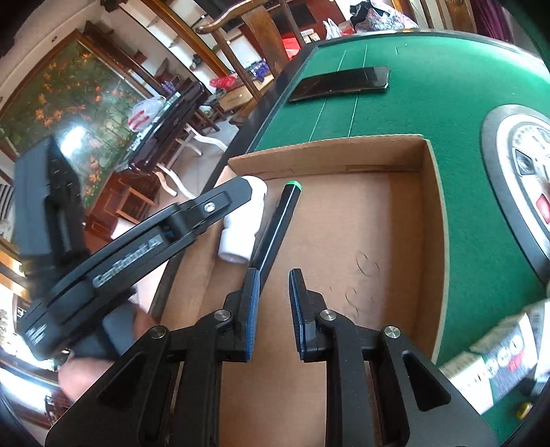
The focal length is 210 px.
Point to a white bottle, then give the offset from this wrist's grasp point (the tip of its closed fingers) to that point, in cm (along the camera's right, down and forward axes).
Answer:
(242, 230), offset (-2.6, -3.1, 4.3)

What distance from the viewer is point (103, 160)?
1.930 metres

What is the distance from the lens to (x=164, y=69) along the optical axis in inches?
84.87

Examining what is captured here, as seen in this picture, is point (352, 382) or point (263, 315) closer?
point (352, 382)

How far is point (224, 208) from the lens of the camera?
12.3 cm

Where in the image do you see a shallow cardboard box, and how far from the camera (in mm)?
[429, 213], 106 mm

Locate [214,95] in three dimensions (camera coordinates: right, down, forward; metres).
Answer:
(-0.468, -1.045, 1.442)

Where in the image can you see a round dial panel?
[515, 165]

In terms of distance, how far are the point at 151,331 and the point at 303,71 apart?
17.70 inches

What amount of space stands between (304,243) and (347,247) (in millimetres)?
35

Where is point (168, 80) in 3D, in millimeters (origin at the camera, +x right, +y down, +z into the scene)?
(-1498, -2082, 2283)

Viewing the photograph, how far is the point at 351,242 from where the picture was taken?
5.62 inches

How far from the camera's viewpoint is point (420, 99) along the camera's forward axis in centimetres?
16.3

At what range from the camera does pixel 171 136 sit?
1.266m

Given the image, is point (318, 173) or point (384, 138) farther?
point (318, 173)

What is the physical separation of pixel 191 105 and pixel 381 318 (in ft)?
5.422

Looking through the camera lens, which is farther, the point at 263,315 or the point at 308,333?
the point at 263,315

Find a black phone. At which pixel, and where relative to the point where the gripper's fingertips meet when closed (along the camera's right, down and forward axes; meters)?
(340, 82), offset (0.095, -0.236, 0.109)

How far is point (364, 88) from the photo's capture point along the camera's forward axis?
0.207 metres

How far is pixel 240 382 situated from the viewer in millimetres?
132

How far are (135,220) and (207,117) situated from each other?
4.865 ft
